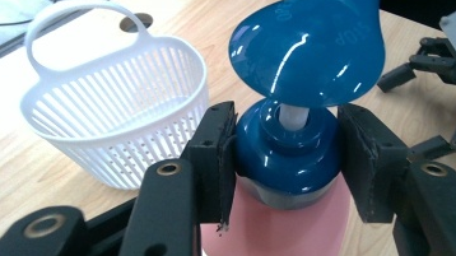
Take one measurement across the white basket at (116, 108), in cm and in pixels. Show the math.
True size ≈ 12.3 cm
Edges: (69, 156), (142, 24)
Apparent size = sqrt((142 - 69)^2 + (156 - 24)^2) = 151 px
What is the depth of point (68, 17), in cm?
149.6
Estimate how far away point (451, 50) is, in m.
0.262
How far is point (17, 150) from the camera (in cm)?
29.2
